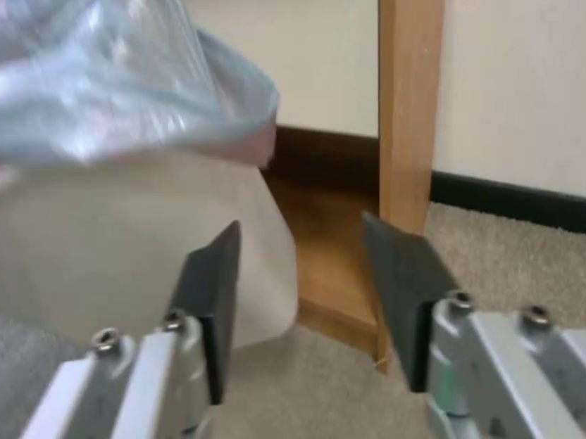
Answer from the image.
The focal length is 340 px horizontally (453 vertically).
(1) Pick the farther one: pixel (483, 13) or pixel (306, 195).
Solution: pixel (306, 195)
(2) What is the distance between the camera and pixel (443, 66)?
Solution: approximately 58.3 centimeters
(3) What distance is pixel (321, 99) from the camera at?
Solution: approximately 34.7 centimeters
